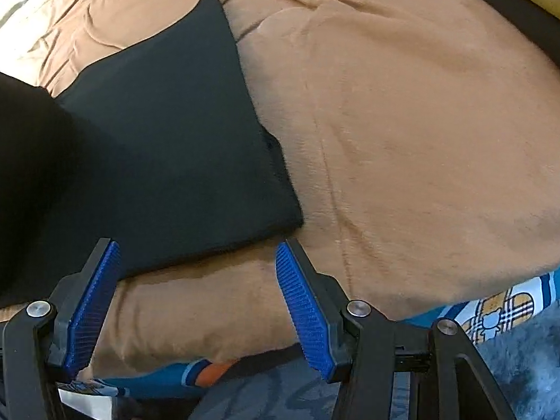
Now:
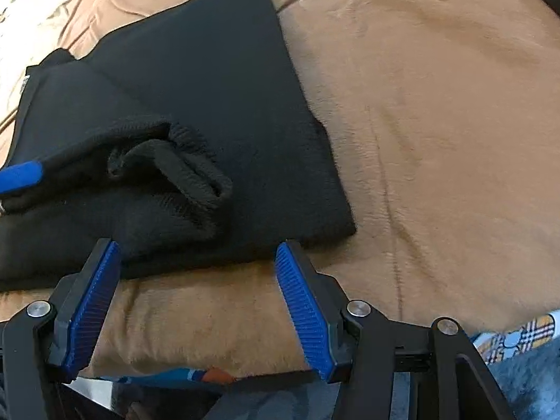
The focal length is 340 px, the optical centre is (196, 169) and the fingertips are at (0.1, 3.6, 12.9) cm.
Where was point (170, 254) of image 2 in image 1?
[153, 255]
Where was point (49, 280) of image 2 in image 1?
[46, 289]
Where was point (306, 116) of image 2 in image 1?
[261, 133]
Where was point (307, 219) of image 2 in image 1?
[264, 216]
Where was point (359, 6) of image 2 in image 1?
[310, 29]
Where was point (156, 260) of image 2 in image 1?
[142, 261]
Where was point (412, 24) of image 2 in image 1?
[359, 42]
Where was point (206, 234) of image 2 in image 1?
[182, 234]
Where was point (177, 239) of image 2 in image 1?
[159, 240]
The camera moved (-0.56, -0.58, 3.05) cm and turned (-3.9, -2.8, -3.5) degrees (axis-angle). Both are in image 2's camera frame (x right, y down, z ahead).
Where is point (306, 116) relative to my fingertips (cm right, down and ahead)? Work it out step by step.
In image 1: (261, 133)
Lens distortion: too large to triangulate
Depth by eye: about 16.0 cm
Right of the camera: about 5.4 cm
Down from the camera: about -2.6 cm
From the fingertips = (right, down, depth) - fingertips = (5.4, -2.6, 16.0) - (0.1, 3.6, 12.9) = (5.3, -6.2, 3.1) cm
Between the fingers? no
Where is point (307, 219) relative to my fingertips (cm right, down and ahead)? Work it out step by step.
In image 1: (264, 216)
Lens distortion: too large to triangulate
Depth by eye: about 13.6 cm
Right of the camera: about 4.7 cm
Down from the camera: about 2.1 cm
From the fingertips = (right, down, depth) - fingertips = (4.7, 2.1, 13.6) - (0.1, 3.6, 12.9) = (4.6, -1.5, 0.7) cm
Between the fingers? maybe
